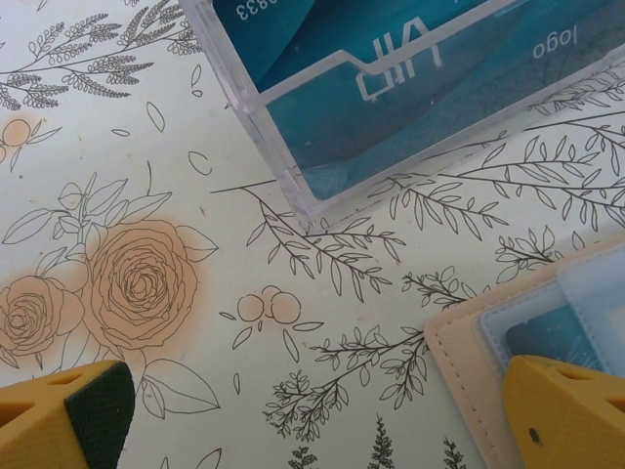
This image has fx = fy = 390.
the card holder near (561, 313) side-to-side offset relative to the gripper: 6 cm right
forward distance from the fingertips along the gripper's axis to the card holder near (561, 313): 1 cm
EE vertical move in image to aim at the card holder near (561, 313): Up
